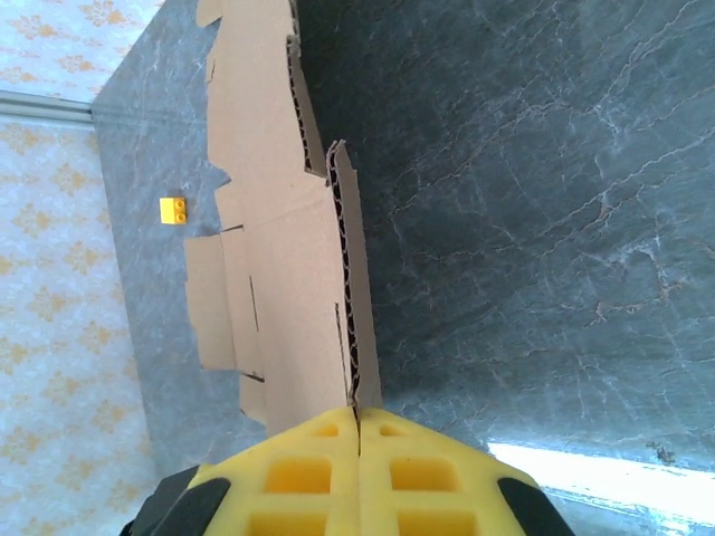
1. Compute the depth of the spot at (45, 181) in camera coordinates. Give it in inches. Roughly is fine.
29
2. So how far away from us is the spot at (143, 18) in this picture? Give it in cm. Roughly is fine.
57
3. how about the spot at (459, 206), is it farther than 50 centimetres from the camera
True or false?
false
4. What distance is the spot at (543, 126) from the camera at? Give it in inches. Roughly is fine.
9
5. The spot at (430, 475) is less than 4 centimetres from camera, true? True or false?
false
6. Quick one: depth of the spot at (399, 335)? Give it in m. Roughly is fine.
0.33
